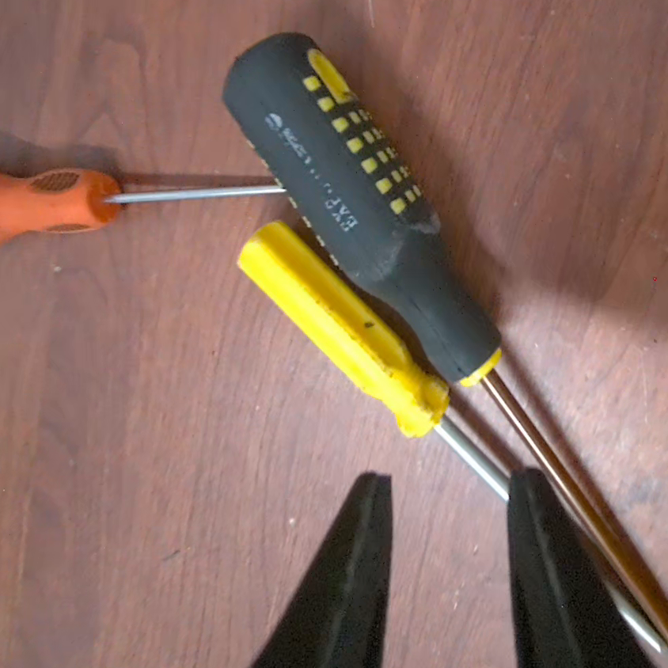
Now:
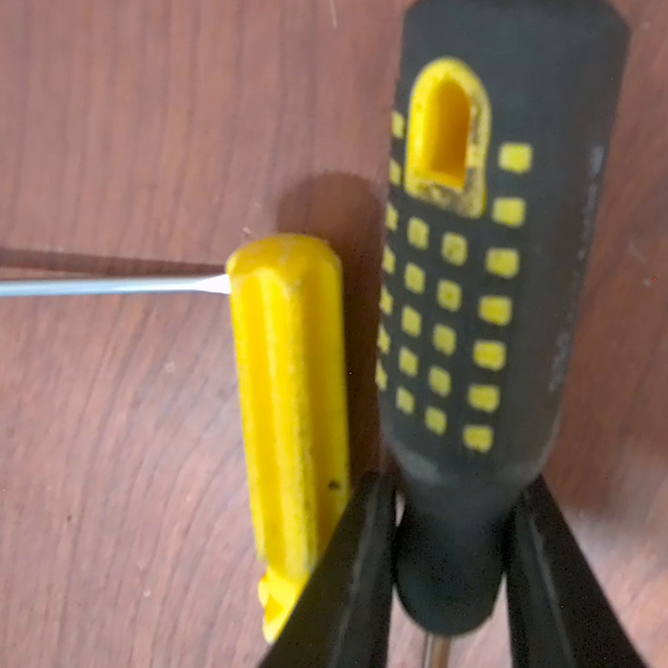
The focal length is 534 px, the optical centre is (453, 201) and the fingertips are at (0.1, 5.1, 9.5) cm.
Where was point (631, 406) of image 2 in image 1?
[564, 263]
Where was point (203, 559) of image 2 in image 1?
[292, 383]
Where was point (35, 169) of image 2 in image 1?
[206, 123]
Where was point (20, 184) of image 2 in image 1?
[197, 133]
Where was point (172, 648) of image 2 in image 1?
[272, 450]
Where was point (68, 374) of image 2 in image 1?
[217, 253]
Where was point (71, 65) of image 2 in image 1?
[229, 59]
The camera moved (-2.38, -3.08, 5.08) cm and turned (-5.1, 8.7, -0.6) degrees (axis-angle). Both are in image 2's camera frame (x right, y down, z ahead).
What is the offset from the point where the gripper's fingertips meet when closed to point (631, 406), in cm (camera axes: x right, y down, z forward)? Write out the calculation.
Match in image 1: (564, 263)
Lens distortion: small
Without the rotation = (564, 263) rotated by (5.1, -8.7, 0.6) degrees = (481, 215)
Disparity in y = 215 - 406 = -191 px
Pixels from centre = 215 - 201 = 14 px
Depth = (focal length · move down - pixels from centre · move ahead) / disparity = (534 · (-3.08) - 14 · 5.08) / (-191) = (-1644.72 - 71.12) / (-191) = -1715.84 / (-191) = 9.0 cm
Right of the camera ≈ 3.0 cm
Down from the camera ≈ 3.2 cm
From the fingertips = (right, down, depth) - fingertips = (3.0, 3.2, 9.0) - (0.1, 5.1, 9.5) = (2.9, -1.9, -0.5) cm
If I closed now, would that point be between the fingertips? no
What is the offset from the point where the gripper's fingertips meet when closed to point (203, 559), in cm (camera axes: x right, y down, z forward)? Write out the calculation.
Match in image 1: (292, 383)
Lens distortion: small
Without the rotation = (292, 383) rotated by (5.1, -8.7, 0.6) degrees = (202, 338)
Disparity in y = 338 - 559 = -221 px
Pixels from centre = 338 - 201 = 137 px
Depth = (focal length · move down - pixels from centre · move ahead) / disparity = (534 · (-3.08) - 137 · 5.08) / (-221) = (-1644.72 - 695.96) / (-221) = -2340.68 / (-221) = 10.6 cm
Right of the camera ≈ -5.0 cm
Down from the camera ≈ 6.7 cm
From the fingertips = (right, down, depth) - fingertips = (-5.0, 6.7, 10.6) - (0.1, 5.1, 9.5) = (-5.1, 1.6, 1.1) cm
If I closed now, would that point be between the fingertips? no
